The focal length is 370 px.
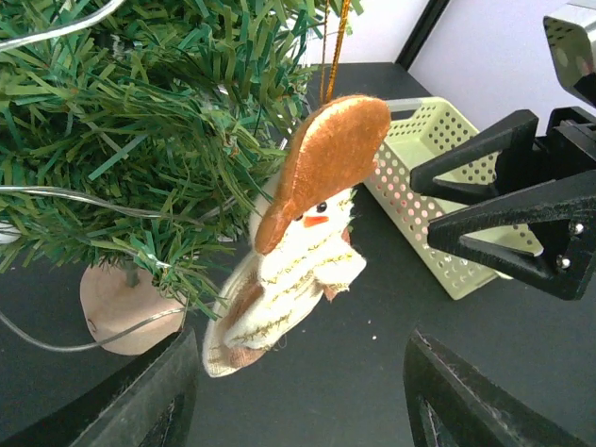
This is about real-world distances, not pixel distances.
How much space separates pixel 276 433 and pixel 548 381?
1.115 ft

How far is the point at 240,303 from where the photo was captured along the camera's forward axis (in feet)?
0.397

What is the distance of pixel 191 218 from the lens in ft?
0.484

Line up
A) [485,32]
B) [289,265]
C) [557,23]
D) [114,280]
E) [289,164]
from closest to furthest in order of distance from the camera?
[289,164] < [289,265] < [557,23] < [114,280] < [485,32]

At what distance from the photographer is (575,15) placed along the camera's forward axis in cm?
16.6

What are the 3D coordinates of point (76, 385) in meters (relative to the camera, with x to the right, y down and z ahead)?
(-0.171, 0.125, 0.284)

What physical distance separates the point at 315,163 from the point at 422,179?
0.519ft

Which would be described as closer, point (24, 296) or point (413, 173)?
point (413, 173)

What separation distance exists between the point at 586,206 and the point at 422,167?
0.092 metres

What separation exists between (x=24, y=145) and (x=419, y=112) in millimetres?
588

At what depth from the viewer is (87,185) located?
119mm

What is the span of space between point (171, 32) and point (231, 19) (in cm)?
2.8

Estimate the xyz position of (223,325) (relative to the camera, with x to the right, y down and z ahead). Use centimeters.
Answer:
(-2.6, 3.5, 12.6)

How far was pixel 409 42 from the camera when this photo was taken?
85.8cm

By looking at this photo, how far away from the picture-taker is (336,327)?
38.6 centimetres

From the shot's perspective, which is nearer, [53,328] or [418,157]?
[53,328]

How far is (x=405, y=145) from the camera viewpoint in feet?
2.085

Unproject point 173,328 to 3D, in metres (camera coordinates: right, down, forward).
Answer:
(-0.107, 0.090, 0.315)

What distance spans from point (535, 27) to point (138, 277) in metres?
0.794

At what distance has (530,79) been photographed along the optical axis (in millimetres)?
702

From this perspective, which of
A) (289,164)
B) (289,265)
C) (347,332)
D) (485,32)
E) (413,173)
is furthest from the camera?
(485,32)

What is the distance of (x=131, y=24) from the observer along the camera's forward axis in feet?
0.413

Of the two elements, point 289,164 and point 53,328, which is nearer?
point 289,164
